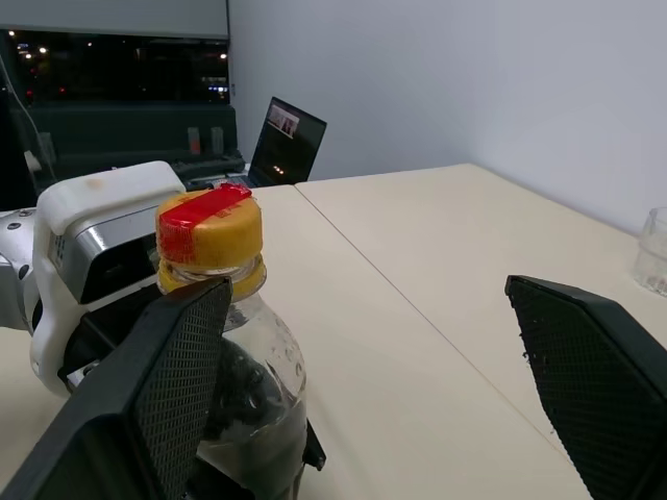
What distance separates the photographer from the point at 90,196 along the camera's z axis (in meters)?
0.13

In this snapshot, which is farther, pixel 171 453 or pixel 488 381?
pixel 488 381

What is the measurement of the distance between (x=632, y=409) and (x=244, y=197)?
97 millimetres

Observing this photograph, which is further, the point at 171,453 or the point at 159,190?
the point at 159,190

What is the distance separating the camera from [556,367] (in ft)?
0.27

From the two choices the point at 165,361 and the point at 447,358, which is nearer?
the point at 165,361

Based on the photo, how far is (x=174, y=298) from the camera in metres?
0.08

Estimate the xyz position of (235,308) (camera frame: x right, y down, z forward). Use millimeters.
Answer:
(-28, 19, 125)

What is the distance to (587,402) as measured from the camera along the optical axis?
7.2 cm

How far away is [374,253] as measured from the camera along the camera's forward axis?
54.1cm

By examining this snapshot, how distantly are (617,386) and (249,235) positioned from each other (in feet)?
0.27

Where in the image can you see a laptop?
[287,141]

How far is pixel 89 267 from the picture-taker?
126 mm

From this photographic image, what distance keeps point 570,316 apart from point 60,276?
0.15 m

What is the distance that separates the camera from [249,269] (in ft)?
0.37

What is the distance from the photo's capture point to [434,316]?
43.1 cm

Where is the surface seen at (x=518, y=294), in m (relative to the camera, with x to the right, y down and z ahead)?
(0.045, 0.011, 0.097)

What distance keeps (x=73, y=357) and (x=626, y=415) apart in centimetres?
17.8
